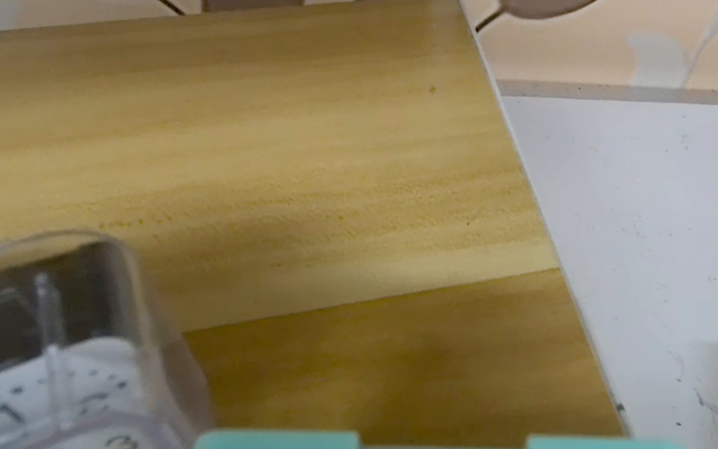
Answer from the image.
(1) In this picture, how far from the camera is the point at <360, 71>? Report lengths in centimetres.
Solution: 21.0
(2) Depth reading at the point at <88, 415>? Report lengths in centimetres.
Solution: 9.2
(3) Which is the more distant of the point at <107, 86> and the point at <327, 203>?
Solution: point at <107, 86>
(4) distance from the point at <360, 71> to the point at <228, 8>? Report lengths in centimetres.
Solution: 26.6
(5) The point at <370, 79> or the point at <228, 8>, which one's closer?
Solution: point at <370, 79>
